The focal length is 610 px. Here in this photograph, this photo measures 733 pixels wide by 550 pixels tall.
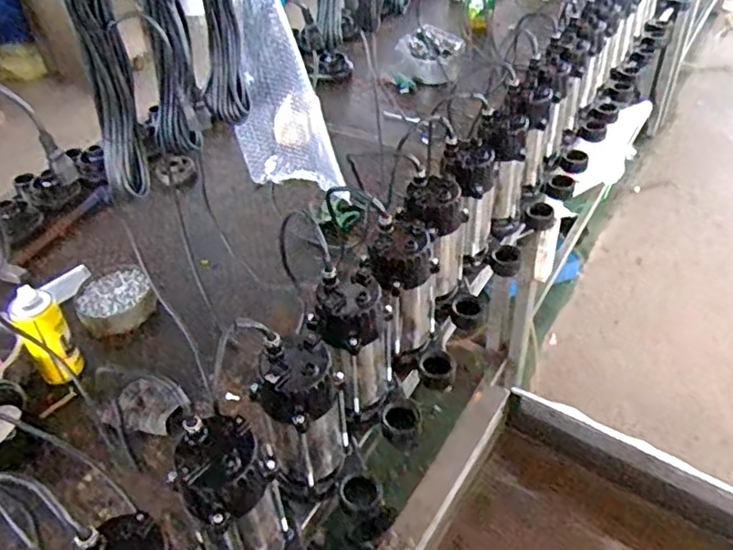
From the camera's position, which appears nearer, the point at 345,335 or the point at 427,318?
the point at 345,335

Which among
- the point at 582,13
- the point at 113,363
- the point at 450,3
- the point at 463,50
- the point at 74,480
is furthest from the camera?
the point at 450,3

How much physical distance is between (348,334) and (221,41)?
0.528m

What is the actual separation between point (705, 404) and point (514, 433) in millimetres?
1182

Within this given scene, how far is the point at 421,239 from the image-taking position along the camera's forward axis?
0.859 metres

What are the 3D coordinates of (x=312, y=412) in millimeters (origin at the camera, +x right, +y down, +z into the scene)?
(-62, 156, 701)

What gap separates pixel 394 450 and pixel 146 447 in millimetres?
968

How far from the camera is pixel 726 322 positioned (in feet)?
6.884

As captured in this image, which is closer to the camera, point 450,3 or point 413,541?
point 413,541

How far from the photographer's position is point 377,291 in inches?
30.88

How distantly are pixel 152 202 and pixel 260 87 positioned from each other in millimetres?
449

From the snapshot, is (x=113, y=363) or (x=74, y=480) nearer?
(x=74, y=480)

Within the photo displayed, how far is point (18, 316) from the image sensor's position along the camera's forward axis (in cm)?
87.6

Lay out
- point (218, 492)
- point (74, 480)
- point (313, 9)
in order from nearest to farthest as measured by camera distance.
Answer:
point (218, 492)
point (74, 480)
point (313, 9)

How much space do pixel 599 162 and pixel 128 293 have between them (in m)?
1.736

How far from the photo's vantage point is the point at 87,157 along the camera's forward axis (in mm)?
1435

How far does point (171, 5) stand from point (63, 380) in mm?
599

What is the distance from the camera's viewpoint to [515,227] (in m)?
1.212

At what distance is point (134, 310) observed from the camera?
106.1 centimetres

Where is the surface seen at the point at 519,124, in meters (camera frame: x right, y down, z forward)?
(0.271, -0.270, 1.083)

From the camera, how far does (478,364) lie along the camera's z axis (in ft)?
5.907

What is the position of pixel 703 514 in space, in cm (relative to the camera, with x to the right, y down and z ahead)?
(44.6, 31.7, 84.5)

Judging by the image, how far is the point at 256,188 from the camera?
1.373 meters
